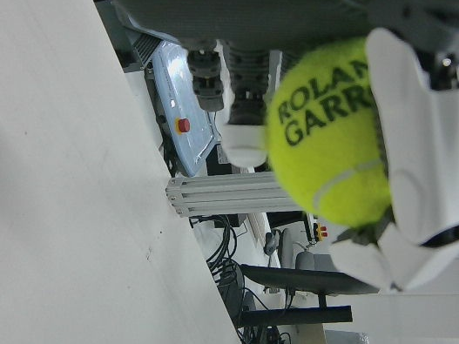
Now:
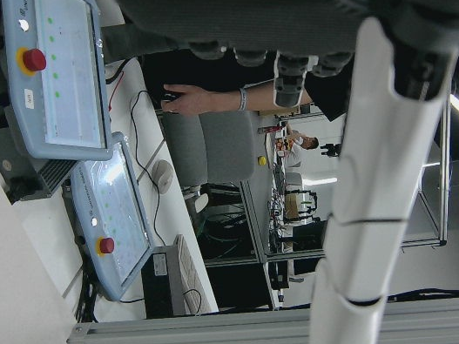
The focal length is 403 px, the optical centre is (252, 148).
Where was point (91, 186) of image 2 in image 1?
[168, 72]
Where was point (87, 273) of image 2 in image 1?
[166, 150]
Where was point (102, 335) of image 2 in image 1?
[194, 186]
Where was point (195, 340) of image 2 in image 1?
[276, 189]
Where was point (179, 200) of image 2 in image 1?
hidden
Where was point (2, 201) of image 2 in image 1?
[115, 59]
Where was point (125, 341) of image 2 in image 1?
[215, 190]
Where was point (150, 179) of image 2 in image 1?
hidden
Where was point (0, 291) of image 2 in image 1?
[119, 134]
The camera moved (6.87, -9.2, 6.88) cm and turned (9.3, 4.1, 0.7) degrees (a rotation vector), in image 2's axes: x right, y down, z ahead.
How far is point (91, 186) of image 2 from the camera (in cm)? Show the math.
Same point in image 1: (168, 72)
Lens distortion: small
Without the rotation = (168, 72) rotated by (-9.3, -4.1, -0.7) degrees = (139, 139)
Disparity in x = 139 - 91 = 48 px
Pixels from centre = 139 - 252 = -113 px
Depth = (focal length × move right - pixels from centre × move ahead) / disparity = (403 × 6.87 - (-113) × 6.88) / 48 = (2768.61 - (-777.44)) / 48 = 3546.05 / 48 = 73.9 cm
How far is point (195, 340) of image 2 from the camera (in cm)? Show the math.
Same point in image 1: (276, 189)
Lens distortion: small
Without the rotation = (276, 189) rotated by (-9.3, -4.1, -0.7) degrees = (248, 257)
Disparity in y = 257 - 340 = -83 px
Pixels from centre = 257 - 148 = 109 px
Depth = (focal length × move down - pixels from centre × move ahead) / disparity = (403 × (-9.2) - 109 × 6.88) / (-83) = (-3707.6 - 749.92) / (-83) = -4457.52 / (-83) = 53.7 cm
